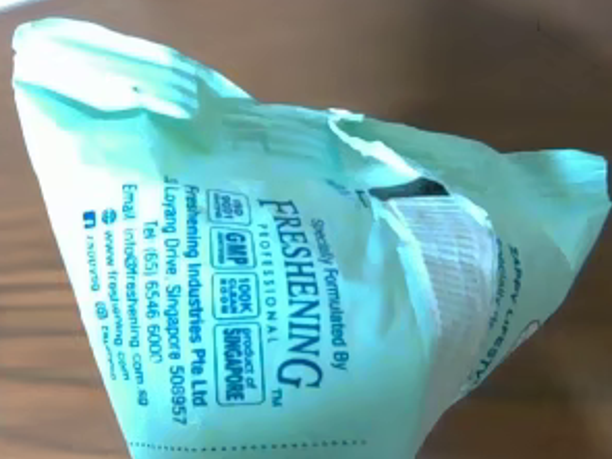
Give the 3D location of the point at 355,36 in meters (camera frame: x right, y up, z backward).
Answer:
(0.013, 0.052, -0.186)

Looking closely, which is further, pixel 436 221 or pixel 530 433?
pixel 530 433

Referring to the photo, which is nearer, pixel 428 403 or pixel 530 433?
pixel 428 403

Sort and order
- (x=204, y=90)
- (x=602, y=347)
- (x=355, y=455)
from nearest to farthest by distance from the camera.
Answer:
(x=355, y=455), (x=204, y=90), (x=602, y=347)

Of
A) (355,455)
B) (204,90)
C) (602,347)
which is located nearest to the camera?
(355,455)

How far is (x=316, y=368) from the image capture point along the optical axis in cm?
6.6

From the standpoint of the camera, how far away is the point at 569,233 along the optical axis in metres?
0.10

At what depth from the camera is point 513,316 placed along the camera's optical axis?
0.09m

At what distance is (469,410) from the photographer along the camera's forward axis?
160 millimetres

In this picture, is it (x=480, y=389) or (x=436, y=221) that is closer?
(x=436, y=221)

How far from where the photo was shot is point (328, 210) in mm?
75

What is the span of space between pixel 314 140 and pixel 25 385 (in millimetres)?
151

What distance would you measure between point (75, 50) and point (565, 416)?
129 millimetres

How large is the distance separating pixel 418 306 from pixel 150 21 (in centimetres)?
16.1

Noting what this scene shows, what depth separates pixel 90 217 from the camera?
0.07 meters

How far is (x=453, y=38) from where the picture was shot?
17.8 cm

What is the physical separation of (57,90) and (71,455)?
0.457 ft

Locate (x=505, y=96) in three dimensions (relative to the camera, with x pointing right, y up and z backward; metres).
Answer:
(0.049, 0.032, -0.171)

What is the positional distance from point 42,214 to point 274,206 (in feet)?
0.50

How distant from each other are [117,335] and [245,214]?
18 mm

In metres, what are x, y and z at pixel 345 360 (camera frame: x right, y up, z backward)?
(0.004, -0.013, -0.067)

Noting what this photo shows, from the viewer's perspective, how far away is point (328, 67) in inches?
7.33

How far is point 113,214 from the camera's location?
0.07 meters
